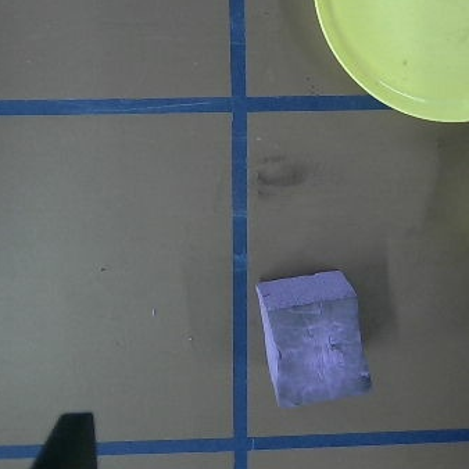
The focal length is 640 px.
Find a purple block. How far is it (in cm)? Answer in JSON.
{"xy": [317, 364], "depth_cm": 38.3}
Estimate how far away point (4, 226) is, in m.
0.421
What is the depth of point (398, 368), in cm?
44.9
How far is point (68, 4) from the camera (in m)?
0.403
